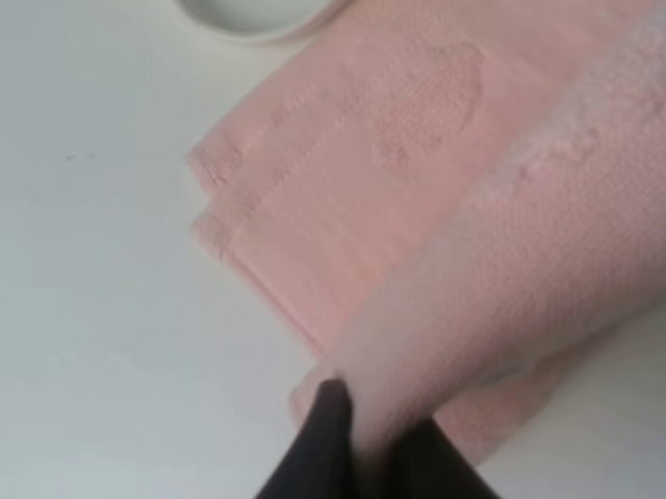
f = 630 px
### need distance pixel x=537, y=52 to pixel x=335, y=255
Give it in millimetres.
78 mm.

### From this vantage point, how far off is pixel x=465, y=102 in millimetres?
176 mm.

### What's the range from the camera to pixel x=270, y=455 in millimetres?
177 mm.

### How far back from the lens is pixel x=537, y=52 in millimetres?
174 mm.

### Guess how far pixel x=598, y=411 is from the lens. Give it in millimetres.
161 mm.

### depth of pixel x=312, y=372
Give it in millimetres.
175 mm.

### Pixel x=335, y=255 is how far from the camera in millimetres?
178 mm.

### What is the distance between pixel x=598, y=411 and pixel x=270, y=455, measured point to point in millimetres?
88 mm.

